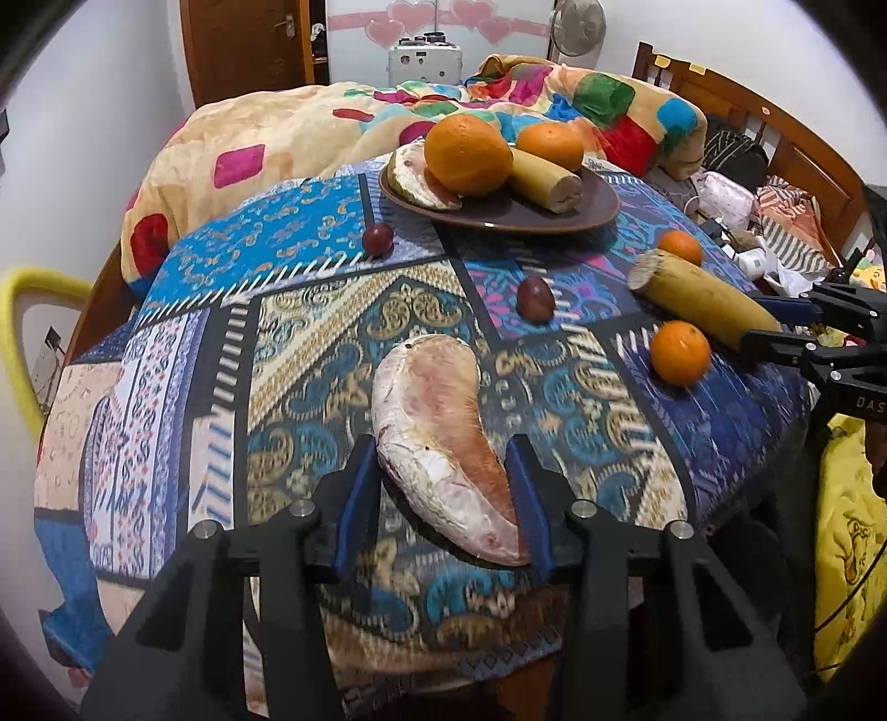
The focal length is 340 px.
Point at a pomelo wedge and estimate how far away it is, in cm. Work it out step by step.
Pixel: (444, 444)
Edge pixels: (388, 471), (489, 445)
Span in pixels = √((489 - 388)² + (471 - 445)²) = 104 px
Actual span ≈ 3.4 cm
Depth = focal length × actual span / span in pixels = 340 × 3.4 / 104 = 11.1 cm
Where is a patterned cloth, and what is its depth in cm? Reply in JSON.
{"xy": [278, 344], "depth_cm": 16.2}
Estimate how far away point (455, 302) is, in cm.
18.0
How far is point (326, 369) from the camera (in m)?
0.153
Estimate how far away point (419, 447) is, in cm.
10.2
